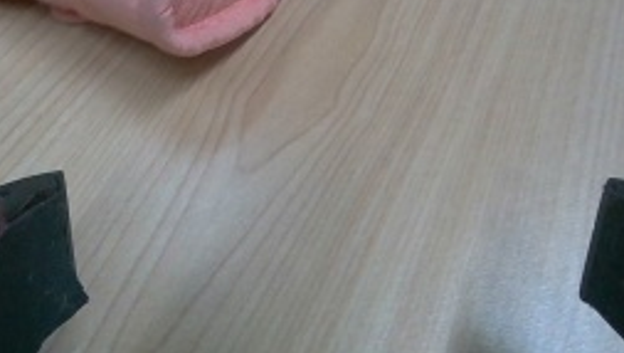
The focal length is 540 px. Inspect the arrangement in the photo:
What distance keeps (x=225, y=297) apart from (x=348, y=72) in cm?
7.6

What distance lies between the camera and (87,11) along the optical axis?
14.8 centimetres

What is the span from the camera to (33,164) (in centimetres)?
13.4

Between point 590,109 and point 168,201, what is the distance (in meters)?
0.12

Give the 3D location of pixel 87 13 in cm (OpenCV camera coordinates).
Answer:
(-6.4, -4.7, 14.9)

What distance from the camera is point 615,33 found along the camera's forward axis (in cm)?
17.1

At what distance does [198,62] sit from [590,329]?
0.12 metres

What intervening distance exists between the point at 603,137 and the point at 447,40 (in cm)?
5.1

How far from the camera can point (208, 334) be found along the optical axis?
0.364 feet

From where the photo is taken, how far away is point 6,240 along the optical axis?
0.223ft

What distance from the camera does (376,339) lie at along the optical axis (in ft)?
0.37

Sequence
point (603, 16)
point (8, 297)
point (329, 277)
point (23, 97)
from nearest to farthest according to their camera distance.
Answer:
1. point (8, 297)
2. point (329, 277)
3. point (23, 97)
4. point (603, 16)

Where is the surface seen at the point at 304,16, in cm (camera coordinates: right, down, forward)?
(-0.3, -5.1, 17.1)

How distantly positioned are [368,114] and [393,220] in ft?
0.11

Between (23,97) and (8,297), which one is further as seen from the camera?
(23,97)

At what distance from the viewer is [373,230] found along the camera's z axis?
12.7cm

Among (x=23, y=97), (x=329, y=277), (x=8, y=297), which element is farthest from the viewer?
(x=23, y=97)

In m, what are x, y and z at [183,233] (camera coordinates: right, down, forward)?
(-0.030, 0.013, 0.124)

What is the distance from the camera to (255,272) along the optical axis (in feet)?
0.39

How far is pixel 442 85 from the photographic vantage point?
155 millimetres

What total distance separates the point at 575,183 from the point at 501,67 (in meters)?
0.04

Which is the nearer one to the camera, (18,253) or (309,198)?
(18,253)

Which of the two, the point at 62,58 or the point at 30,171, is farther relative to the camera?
the point at 62,58
